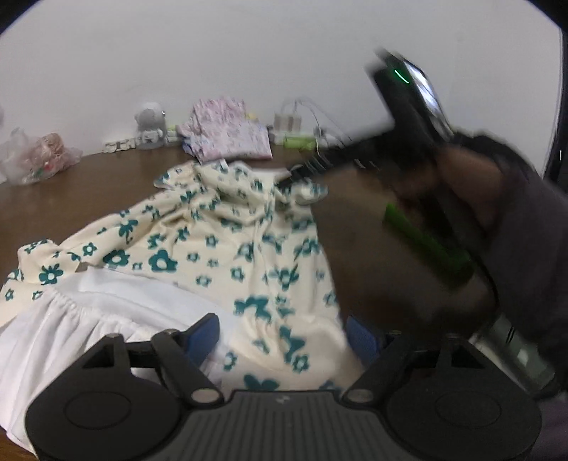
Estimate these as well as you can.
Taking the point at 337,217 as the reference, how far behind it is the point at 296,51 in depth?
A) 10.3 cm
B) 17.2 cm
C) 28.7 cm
C) 28.7 cm

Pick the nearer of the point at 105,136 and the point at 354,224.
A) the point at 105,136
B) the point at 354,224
B) the point at 354,224

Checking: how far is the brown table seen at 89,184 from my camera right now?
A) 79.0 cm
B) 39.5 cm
B) 39.5 cm

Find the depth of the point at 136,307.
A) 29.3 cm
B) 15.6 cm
B) 15.6 cm

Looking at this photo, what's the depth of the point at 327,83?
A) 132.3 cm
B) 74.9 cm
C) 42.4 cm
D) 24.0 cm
B) 74.9 cm

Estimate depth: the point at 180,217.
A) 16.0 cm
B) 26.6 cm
B) 26.6 cm

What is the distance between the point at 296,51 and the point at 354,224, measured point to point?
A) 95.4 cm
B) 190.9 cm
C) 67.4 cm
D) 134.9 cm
C) 67.4 cm

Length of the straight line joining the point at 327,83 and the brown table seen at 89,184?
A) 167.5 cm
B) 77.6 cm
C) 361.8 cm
B) 77.6 cm

